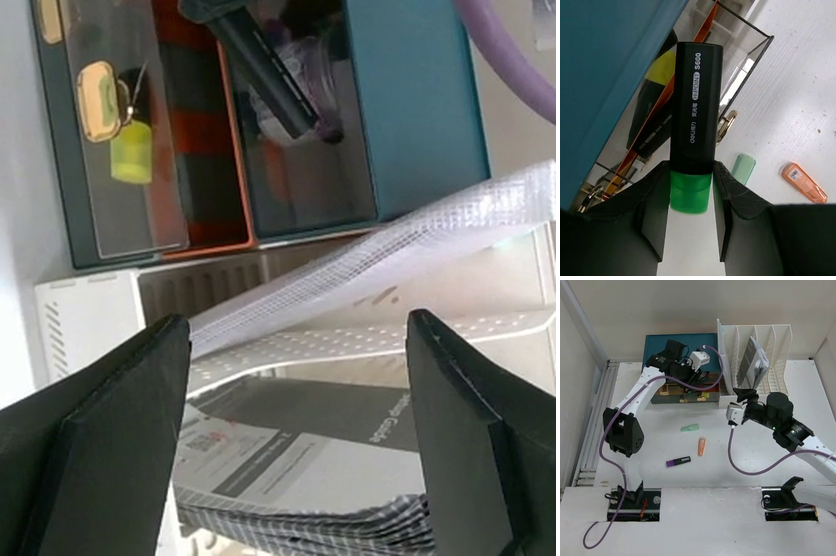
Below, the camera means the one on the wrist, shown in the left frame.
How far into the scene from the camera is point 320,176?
321mm

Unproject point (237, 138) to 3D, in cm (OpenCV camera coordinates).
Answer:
(-2.2, -7.7, 34.3)

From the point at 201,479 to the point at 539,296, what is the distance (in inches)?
11.10

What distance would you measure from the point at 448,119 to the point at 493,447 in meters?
0.38

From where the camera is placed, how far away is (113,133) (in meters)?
0.32

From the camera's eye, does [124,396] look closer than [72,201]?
Yes

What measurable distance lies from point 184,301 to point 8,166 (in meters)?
0.15

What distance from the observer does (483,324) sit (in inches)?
18.32

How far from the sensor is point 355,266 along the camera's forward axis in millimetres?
307

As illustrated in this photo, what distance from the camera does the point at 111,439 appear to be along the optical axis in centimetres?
9.7

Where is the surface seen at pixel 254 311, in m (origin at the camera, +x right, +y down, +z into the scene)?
(-0.012, 0.017, 0.339)

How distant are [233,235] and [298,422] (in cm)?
16.3

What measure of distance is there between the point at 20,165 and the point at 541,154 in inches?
16.60

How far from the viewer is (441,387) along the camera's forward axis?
10.7 cm

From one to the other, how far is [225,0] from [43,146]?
0.21 meters

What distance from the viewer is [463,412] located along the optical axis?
0.299 ft

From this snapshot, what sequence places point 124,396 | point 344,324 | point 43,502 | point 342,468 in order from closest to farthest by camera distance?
point 43,502 < point 124,396 < point 342,468 < point 344,324

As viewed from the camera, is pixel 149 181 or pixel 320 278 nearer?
pixel 320 278

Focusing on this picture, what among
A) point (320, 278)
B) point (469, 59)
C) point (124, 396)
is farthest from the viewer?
point (469, 59)

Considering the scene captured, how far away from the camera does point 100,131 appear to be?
316 millimetres

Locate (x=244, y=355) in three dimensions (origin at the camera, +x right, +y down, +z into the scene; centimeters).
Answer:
(-2.3, 5.4, 44.4)

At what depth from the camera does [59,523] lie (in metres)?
0.08

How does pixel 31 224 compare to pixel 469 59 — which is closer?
pixel 31 224
